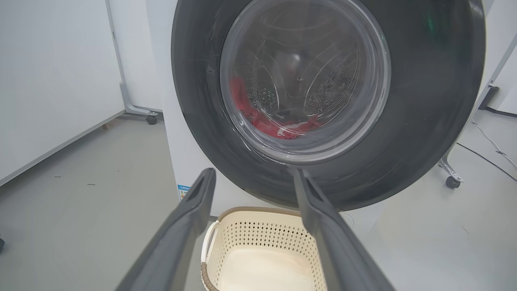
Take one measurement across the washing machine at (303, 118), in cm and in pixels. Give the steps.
Actual size ≈ 52.2 cm
Edge pixels: (164, 118), (467, 118)
Apparent size = 467 - 164 = 303 px
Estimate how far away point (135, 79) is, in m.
1.006
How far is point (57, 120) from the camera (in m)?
0.741
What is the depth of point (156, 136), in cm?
89.5
